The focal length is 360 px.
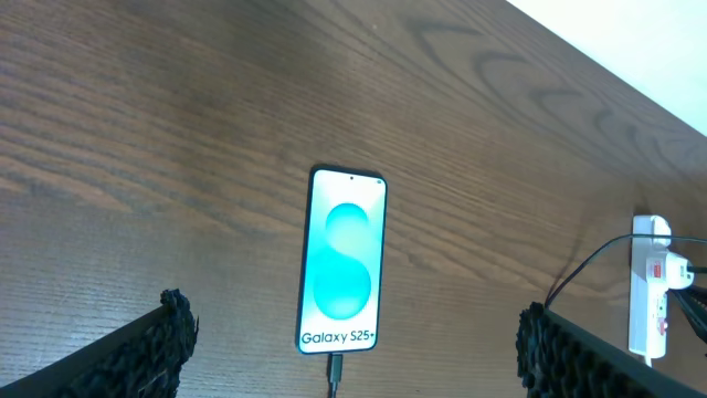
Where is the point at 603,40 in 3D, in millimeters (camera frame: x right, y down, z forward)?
(344, -222, 494)

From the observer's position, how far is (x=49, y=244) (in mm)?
231

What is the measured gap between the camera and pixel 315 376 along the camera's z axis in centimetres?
30.5

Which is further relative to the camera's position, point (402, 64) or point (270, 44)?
point (402, 64)

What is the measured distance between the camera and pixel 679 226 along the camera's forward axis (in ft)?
2.032

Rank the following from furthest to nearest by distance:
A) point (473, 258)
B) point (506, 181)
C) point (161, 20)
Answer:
point (506, 181) > point (473, 258) > point (161, 20)

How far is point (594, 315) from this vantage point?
0.490 metres

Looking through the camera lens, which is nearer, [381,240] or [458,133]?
[381,240]

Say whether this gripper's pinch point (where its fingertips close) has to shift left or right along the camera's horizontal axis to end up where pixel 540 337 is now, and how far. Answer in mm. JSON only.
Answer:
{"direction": "right", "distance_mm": 47}

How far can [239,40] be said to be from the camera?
296 mm

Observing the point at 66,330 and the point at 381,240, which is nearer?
the point at 66,330

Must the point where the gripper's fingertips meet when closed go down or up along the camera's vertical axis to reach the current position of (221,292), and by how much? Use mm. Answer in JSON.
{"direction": "down", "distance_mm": 38}

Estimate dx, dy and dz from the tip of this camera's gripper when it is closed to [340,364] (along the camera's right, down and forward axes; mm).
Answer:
(-13, 110, 218)

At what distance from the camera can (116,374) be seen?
72mm

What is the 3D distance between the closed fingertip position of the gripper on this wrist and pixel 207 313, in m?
0.214

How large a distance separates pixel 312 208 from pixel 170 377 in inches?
8.60

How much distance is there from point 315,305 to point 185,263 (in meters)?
0.108

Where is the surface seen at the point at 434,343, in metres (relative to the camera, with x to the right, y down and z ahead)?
(0.080, 0.146, 0.364)

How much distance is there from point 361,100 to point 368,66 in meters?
0.035

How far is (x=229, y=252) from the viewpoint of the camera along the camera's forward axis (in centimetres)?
28.1

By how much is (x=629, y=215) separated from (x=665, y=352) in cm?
20.1

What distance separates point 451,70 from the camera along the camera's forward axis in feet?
1.316

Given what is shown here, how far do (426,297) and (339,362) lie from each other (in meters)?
0.109

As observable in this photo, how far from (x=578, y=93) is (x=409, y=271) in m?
0.378

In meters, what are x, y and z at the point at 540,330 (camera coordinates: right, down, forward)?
(0.046, 0.033, 0.089)

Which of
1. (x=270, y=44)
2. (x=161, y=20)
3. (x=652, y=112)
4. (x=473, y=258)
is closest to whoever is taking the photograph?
(x=161, y=20)

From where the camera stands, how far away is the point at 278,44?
1.022 feet
